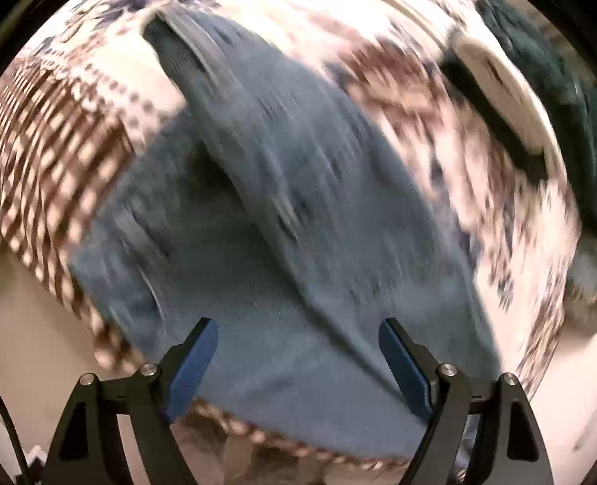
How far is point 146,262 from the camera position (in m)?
0.14

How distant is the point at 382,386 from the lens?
182 mm

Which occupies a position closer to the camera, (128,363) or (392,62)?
(128,363)

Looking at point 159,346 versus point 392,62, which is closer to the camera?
point 159,346

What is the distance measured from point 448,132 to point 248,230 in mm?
230

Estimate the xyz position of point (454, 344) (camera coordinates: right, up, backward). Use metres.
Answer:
(0.169, -0.108, -0.203)

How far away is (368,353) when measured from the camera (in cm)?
17.6

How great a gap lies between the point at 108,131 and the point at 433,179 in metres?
0.29

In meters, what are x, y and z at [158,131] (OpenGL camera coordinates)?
(-0.101, 0.081, -0.139)

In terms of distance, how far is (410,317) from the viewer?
0.19 metres

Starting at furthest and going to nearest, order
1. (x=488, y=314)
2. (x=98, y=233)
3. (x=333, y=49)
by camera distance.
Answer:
(x=488, y=314) → (x=333, y=49) → (x=98, y=233)

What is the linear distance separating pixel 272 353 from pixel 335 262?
0.08 meters

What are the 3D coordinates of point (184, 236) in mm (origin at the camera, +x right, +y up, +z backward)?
(-76, 4, -148)

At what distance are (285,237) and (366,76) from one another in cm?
17.2

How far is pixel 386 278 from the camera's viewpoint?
18.0 centimetres

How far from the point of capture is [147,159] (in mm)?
138

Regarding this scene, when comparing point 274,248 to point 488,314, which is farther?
point 488,314

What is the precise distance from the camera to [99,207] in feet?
0.43

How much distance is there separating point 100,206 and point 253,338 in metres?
0.15

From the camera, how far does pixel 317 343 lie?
16.9 cm

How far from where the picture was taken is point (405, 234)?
0.18 meters

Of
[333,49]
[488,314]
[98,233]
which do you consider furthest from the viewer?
[488,314]

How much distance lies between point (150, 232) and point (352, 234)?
14.1 centimetres
